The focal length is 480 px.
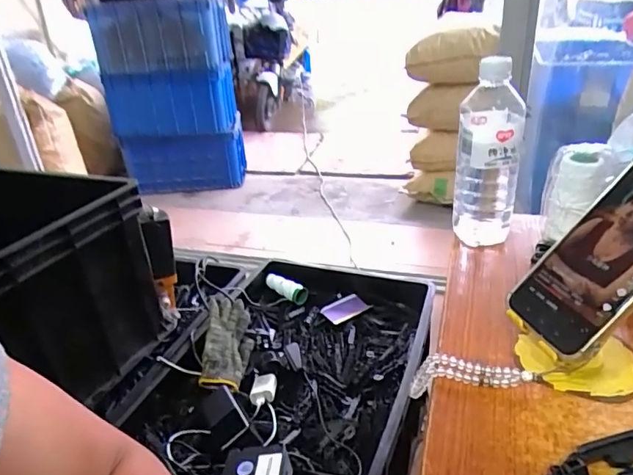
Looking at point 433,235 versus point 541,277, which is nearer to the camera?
point 541,277

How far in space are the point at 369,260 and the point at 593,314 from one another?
55.11 inches

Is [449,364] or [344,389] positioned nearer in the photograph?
[449,364]

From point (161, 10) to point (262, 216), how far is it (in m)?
1.16

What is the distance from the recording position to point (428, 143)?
1.92m

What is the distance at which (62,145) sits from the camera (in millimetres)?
1921

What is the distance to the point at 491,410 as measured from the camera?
0.36 metres

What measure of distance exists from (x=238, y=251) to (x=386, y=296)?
2.988 ft

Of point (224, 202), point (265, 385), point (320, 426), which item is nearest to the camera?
point (320, 426)

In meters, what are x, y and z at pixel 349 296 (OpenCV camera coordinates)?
(0.074, 0.131, 1.071)

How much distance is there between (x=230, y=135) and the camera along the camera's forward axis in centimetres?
236.8

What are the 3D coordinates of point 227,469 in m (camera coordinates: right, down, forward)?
(-0.113, 0.293, 0.609)

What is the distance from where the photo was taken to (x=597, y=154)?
51.8 centimetres

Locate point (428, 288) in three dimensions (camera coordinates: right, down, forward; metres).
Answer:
(0.236, 0.108, 1.007)

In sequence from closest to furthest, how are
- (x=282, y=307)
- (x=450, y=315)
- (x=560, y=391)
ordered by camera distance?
(x=560, y=391)
(x=450, y=315)
(x=282, y=307)

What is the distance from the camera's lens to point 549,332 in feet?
1.21

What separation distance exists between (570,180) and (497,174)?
0.08 meters

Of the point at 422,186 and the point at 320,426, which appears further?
the point at 422,186

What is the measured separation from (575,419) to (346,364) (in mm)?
570

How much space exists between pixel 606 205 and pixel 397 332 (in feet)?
2.04

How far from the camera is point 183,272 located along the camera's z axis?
1.16 m

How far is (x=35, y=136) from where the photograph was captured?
1.91m

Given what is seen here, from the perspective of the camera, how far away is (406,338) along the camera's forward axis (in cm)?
94.1
